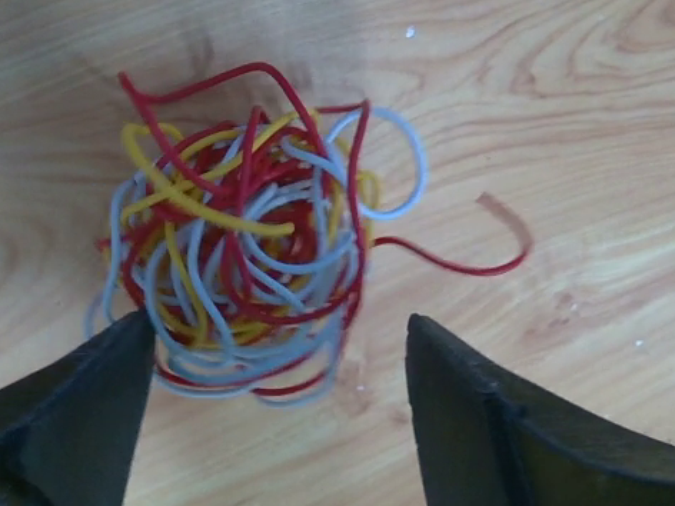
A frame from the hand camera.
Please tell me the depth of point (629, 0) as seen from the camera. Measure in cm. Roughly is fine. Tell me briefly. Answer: From the viewpoint of this photo, point (629, 0) is 19 cm away.
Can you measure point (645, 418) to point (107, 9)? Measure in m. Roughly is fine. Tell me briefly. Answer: From point (645, 418) to point (107, 9) it is 0.30 m.
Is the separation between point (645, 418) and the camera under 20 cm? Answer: no
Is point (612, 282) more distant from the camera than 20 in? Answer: no
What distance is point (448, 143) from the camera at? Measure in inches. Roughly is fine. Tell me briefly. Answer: Point (448, 143) has a depth from the camera of 7 in.
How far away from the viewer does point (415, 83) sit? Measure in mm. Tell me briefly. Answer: From the lens, point (415, 83) is about 176 mm away.
